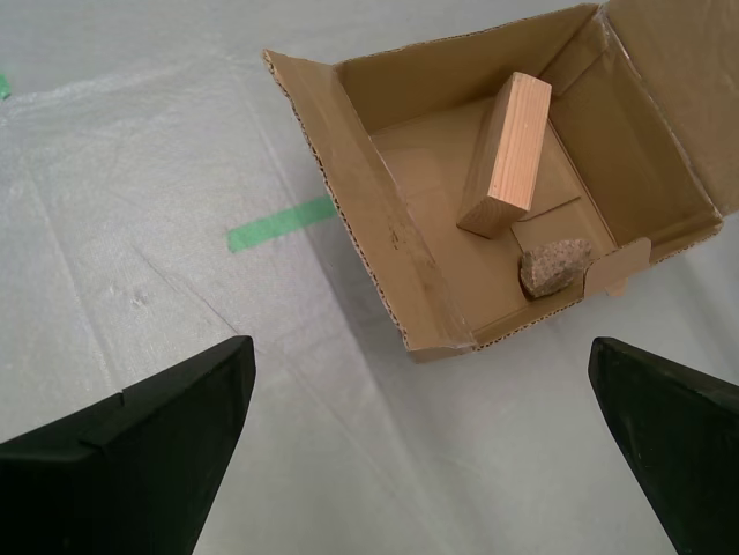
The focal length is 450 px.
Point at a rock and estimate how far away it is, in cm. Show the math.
Position in the image: (550, 266)
Edge pixels: (521, 278), (589, 255)
Size in the image = √((589 - 521)² + (278 - 255)²) = 72 px
Actual size ≈ 6.5 cm
Depth = focal length × actual size / size in the image = 450 × 6.5 / 72 = 40.6 cm
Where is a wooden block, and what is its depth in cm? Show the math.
Position in the image: (501, 178)
Edge pixels: (487, 236), (530, 76)
Size in the image = √((530 - 487)² + (236 - 76)²) = 166 px
Actual size ≈ 13.8 cm
Depth = focal length × actual size / size in the image = 450 × 13.8 / 166 = 37.4 cm
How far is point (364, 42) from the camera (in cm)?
43.5
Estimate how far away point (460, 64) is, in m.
0.358
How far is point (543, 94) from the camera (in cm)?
37.8
